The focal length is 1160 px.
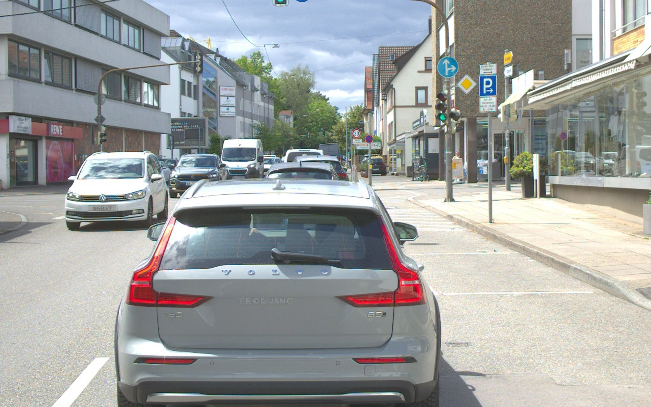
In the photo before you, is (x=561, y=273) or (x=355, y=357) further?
(x=561, y=273)

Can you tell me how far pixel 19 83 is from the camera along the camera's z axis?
54289 mm

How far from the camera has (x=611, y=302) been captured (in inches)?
508

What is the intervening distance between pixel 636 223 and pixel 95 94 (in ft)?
160

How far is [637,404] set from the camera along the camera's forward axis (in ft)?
25.1

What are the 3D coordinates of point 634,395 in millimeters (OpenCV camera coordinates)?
(2134, 1338, 7963)

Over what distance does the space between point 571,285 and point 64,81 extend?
51.0 meters

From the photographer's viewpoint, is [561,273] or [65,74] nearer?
[561,273]

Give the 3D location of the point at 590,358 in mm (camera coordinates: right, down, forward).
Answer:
(2170, 1281, 9439)

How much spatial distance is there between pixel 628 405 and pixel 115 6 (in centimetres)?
6651

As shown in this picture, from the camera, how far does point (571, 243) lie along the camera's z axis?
1866 cm

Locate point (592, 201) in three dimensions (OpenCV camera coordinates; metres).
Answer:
(6.45, 0.05, 27.80)

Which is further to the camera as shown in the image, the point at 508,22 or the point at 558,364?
the point at 508,22

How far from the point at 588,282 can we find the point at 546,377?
6.21m

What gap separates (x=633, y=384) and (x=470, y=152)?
154 ft

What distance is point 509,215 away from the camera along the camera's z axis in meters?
25.9

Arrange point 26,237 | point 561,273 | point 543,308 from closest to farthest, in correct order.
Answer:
point 543,308
point 561,273
point 26,237

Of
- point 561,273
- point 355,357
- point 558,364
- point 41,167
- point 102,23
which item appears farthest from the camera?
point 102,23

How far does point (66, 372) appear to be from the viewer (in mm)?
8875

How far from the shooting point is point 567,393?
8.00m

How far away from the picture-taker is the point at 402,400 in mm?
5824

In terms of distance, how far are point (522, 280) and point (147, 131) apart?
217 ft

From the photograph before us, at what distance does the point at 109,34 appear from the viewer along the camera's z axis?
68.0 metres
